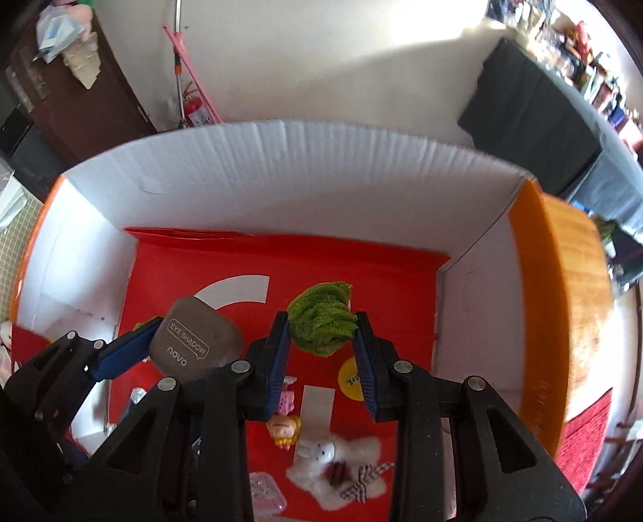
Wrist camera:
Estimate how far from the lens point 233,71 is. I need it in centimetres. 72 cm
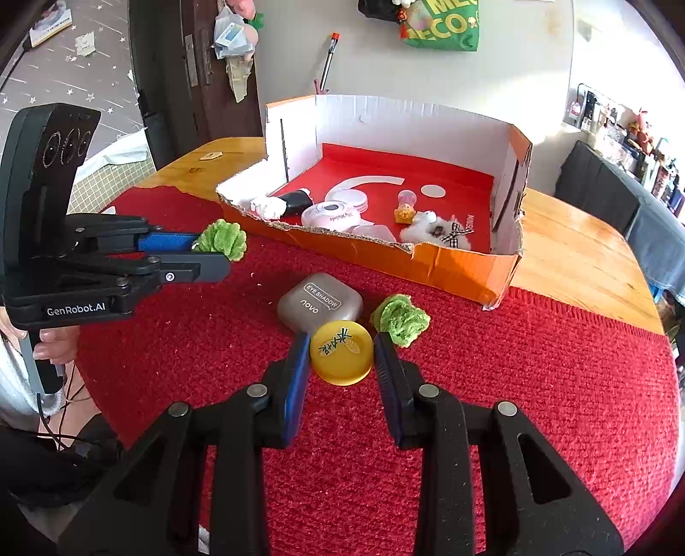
Estimate how far from the lens point 544,343 is. I need it in centimetres. 15 cm
